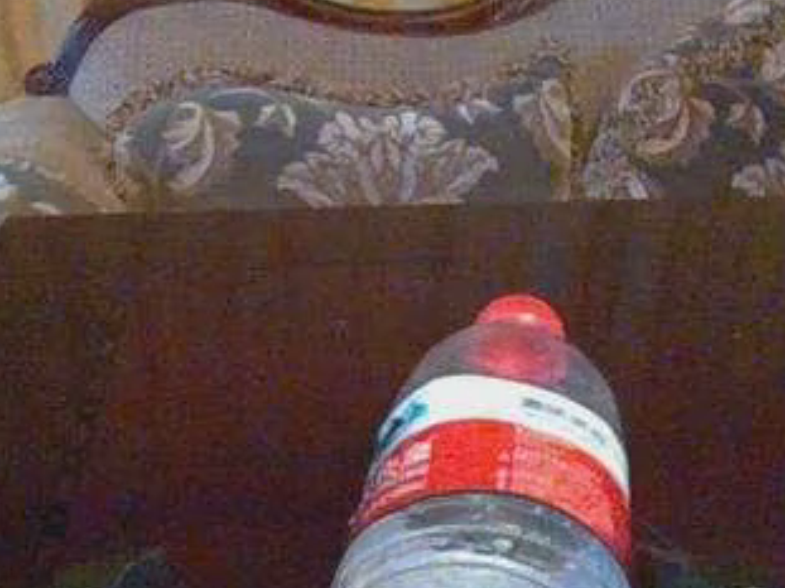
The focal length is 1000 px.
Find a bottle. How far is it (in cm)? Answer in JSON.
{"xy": [490, 543], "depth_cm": 19.9}
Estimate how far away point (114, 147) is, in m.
1.400
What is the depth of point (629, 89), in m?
1.468
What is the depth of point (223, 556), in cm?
29.1
